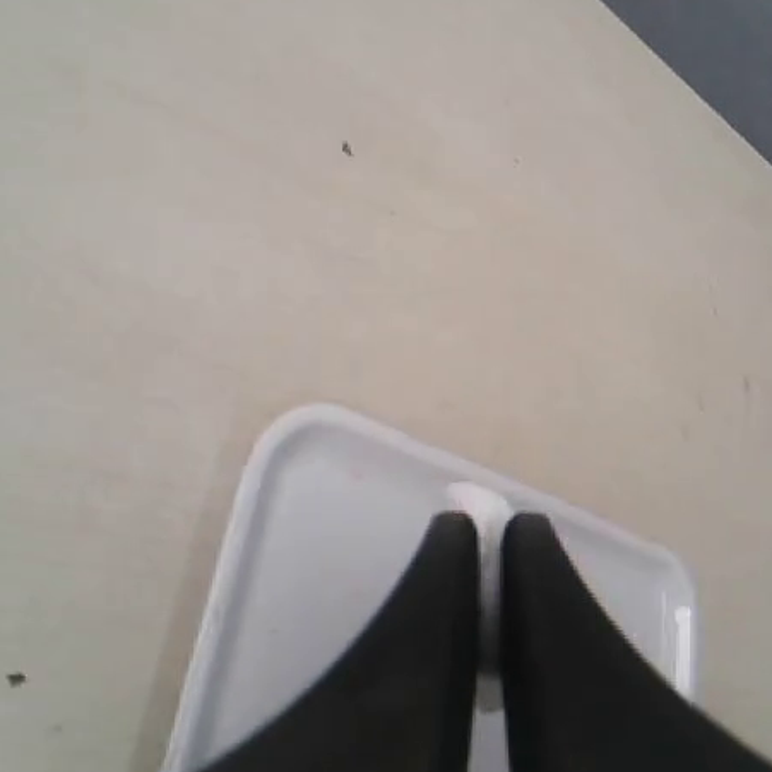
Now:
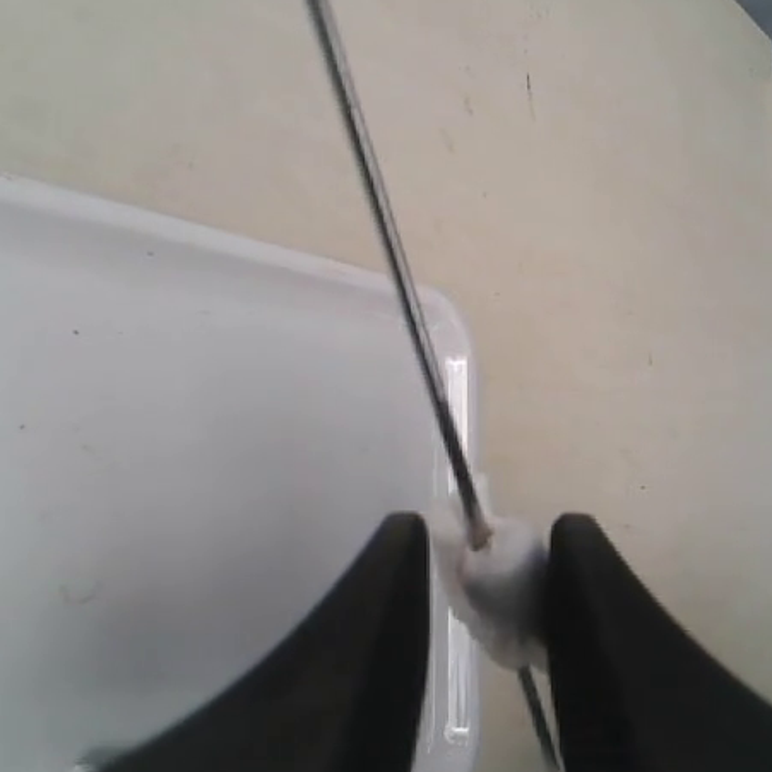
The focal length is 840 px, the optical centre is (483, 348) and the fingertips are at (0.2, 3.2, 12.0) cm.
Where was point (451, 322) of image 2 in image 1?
[679, 579]
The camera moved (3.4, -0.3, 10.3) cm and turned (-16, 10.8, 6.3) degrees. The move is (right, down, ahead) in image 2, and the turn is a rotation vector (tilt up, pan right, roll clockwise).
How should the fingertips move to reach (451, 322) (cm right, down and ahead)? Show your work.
In image 1: (679, 579)
Lens distortion: small
Without the rotation = (679, 579) rotated by (16, -10.8, -6.3) degrees = (523, 323)
Parallax in x = 523 - 451 = 72 px
Pixels from centre = 523 - 483 = 40 px
Depth = (focal length * move right - pixels from centre * move ahead) / parallax = (840 * 3.4 - 40 * 10.3) / 72 = (2856 - 412) / 72 = 2444 / 72 = 33.9 cm
Right of the camera = (x - centre x) * depth / focal length = (451 - 483) * 33.9 / 840 = -1.3 cm
Down from the camera = (y - centre y) * depth / focal length = (322 - 348) * 33.9 / 840 = -1.0 cm
Offset = (right, down, depth) - fingertips = (-1.3, -1.0, 33.9) - (0.2, 3.2, 12.0) = (-1.5, -4.2, 21.9) cm
Between the fingers? no
